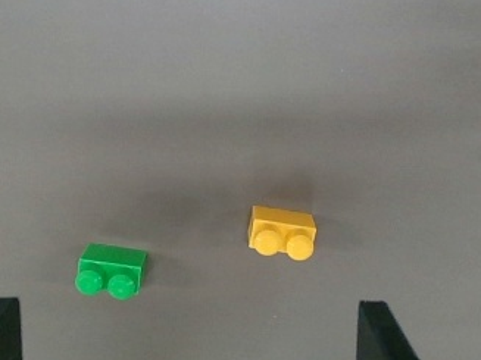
Query: Please find the distance between the small orange-yellow two-stud plastic block at pixel <277, 229> and the gripper's fingertips. Answer in millimeters.
Result: 404mm
Query: I need to center on the green brick at pixel <111, 268>. Shift left or right?
Result: left
Query: Given the gripper's current pointing direction, how far ahead of the fingertips is the green brick at pixel <111, 268> in millimeters?
Result: 388mm
